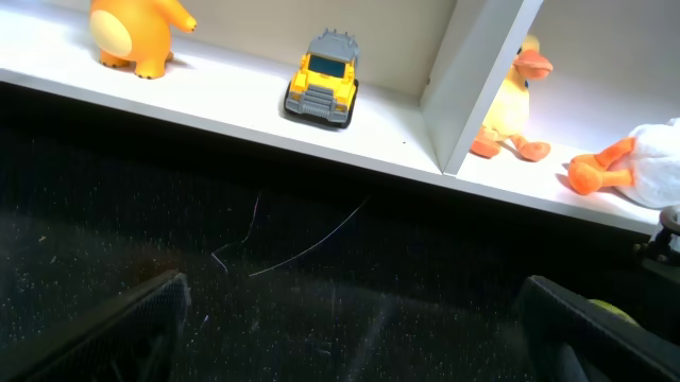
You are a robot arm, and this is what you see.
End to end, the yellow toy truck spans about 0.078 metres.
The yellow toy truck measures 0.054 metres across.
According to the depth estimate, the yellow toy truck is 0.296 metres from the camera.
